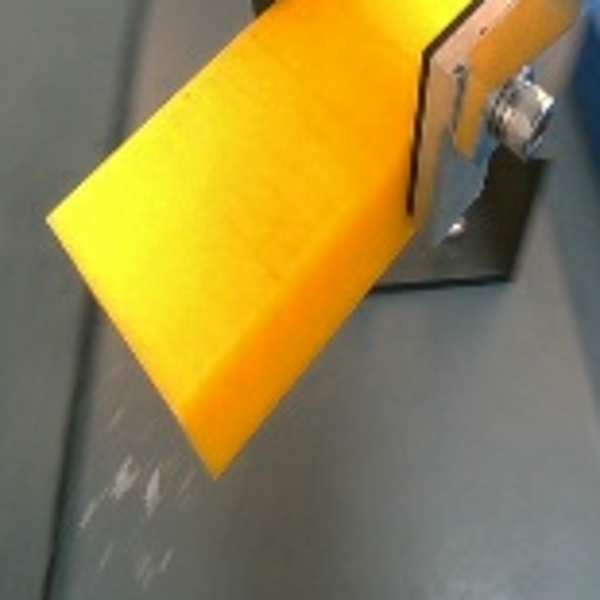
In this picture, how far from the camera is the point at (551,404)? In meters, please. 0.289 m
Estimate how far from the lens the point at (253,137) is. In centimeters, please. 13.4 cm
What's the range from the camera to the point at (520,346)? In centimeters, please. 30.2 cm
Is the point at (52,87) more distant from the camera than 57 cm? no
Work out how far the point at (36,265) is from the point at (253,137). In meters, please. 0.208 m
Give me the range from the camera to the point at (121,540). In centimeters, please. 27.9 cm
